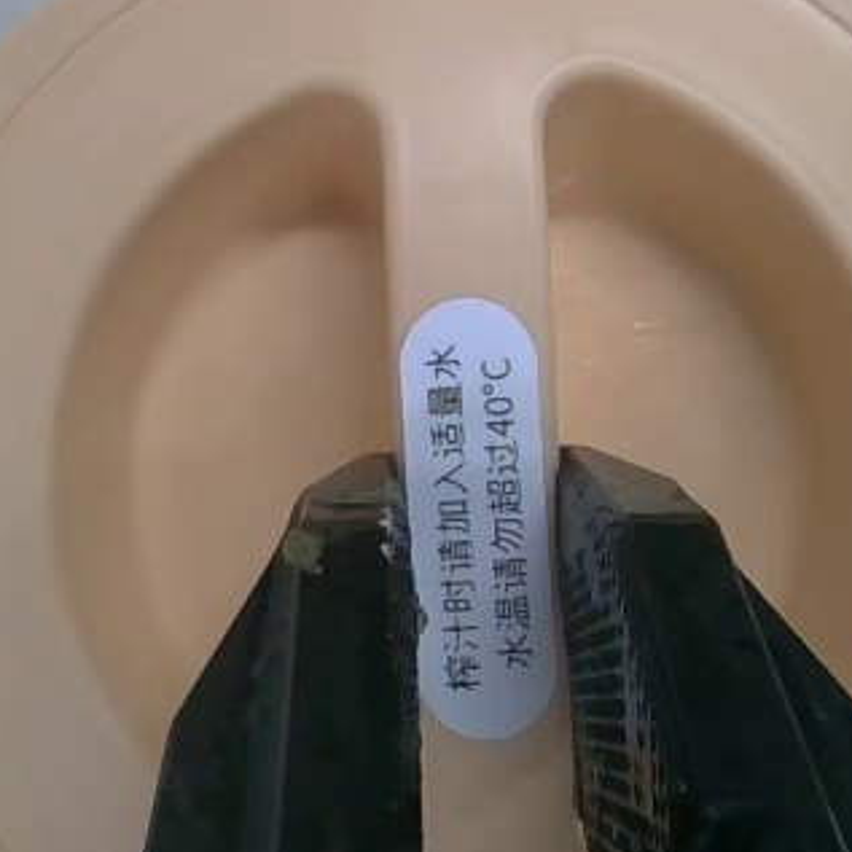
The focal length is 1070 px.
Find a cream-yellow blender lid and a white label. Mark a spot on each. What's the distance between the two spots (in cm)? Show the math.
Cream-yellow blender lid: pixel (428, 401), depth ≈ 10.1 cm
White label: pixel (477, 522), depth ≈ 9.9 cm
Difference in the image plane ≈ 1.2 cm
Depth difference = 10.1 − 9.9 = 0.2 cm
Distance = √(difference in the image plane² + depth difference²) = √(1.2² + 0.2²) = 1.2 cm
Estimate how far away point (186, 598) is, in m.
0.12
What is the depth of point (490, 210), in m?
0.11
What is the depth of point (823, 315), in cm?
11.1
